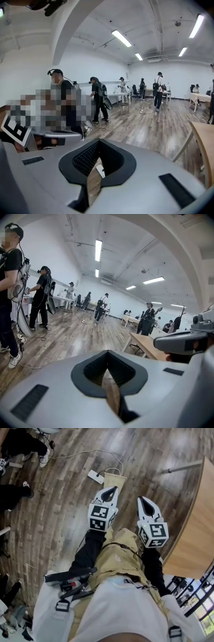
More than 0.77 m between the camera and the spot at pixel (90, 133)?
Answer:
Yep.
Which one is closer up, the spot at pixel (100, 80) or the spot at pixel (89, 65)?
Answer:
The spot at pixel (89, 65).
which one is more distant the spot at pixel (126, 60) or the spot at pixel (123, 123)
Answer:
The spot at pixel (126, 60).
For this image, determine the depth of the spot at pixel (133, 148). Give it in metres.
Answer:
Approximately 0.08 m.
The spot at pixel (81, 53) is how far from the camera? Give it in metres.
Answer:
Approximately 1.86 m.
